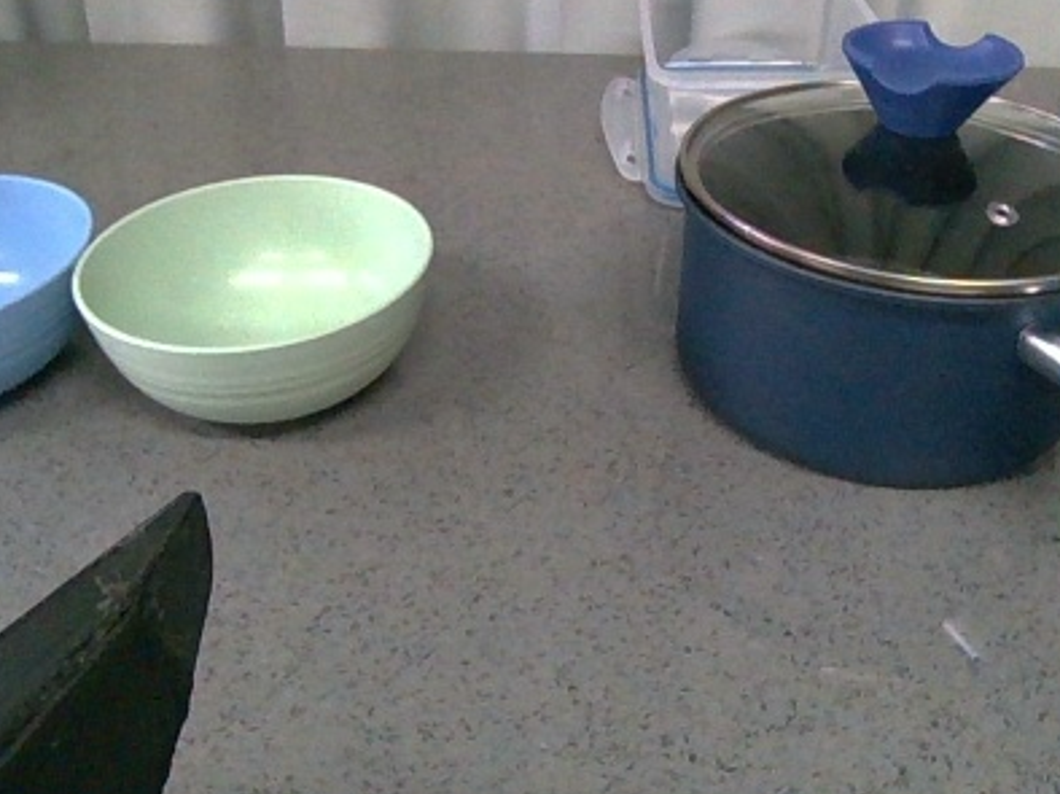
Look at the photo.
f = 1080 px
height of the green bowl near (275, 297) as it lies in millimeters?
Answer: It stands 56mm high.
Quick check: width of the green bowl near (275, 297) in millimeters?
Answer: I'd say 125mm.
